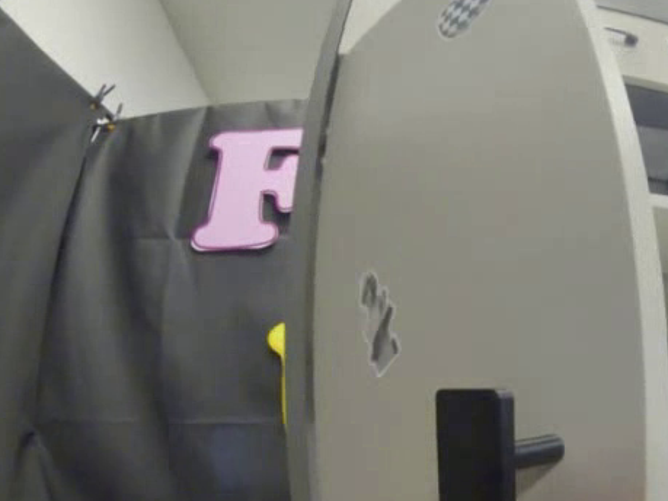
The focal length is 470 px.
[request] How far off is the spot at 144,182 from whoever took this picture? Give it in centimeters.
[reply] 103 centimeters
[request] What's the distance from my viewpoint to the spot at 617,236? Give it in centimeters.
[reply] 13 centimeters
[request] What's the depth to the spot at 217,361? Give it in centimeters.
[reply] 87 centimeters
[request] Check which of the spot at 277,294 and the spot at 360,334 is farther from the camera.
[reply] The spot at 277,294
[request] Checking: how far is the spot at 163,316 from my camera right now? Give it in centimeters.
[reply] 91 centimeters
